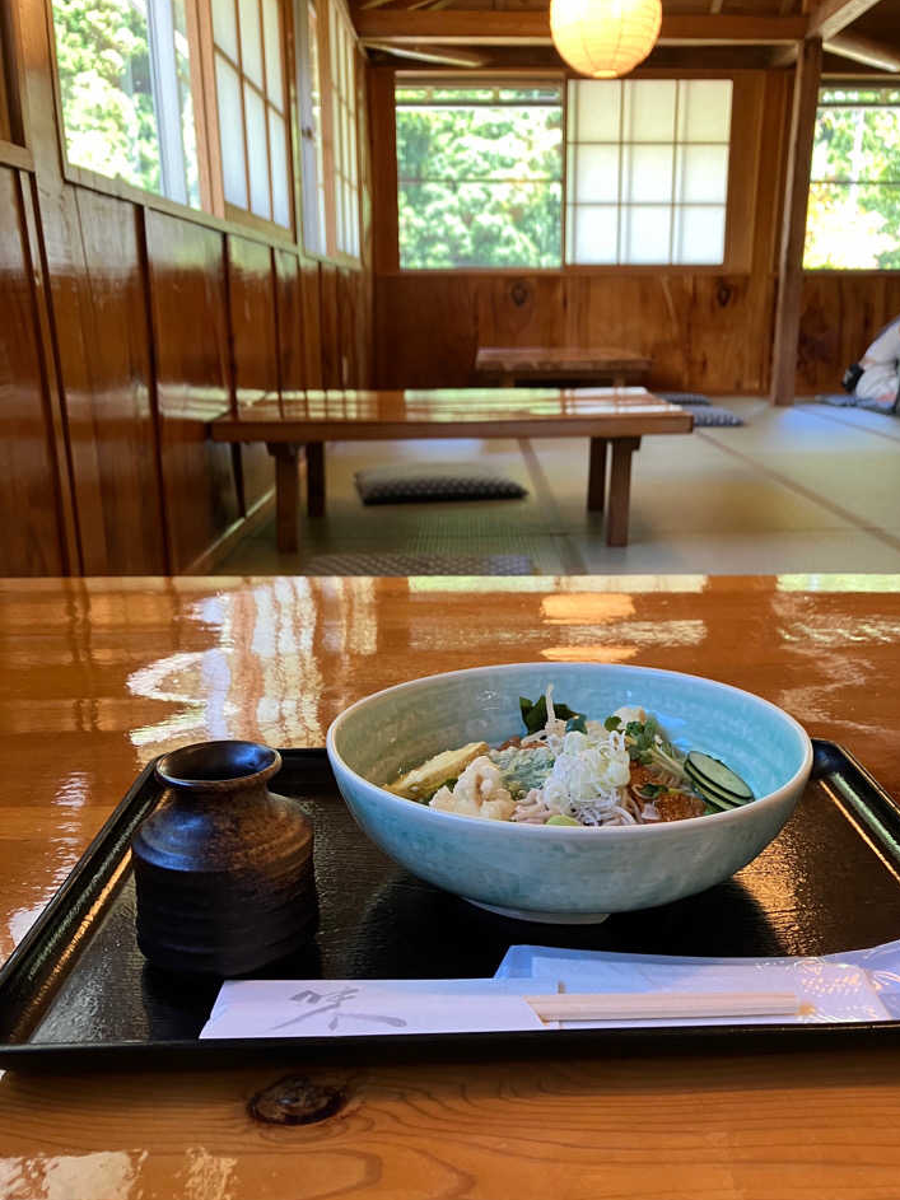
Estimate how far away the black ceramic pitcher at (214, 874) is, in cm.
44.7
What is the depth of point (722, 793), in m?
0.55
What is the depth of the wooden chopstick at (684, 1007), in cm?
41.8
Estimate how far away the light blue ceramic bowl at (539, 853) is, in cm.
47.9
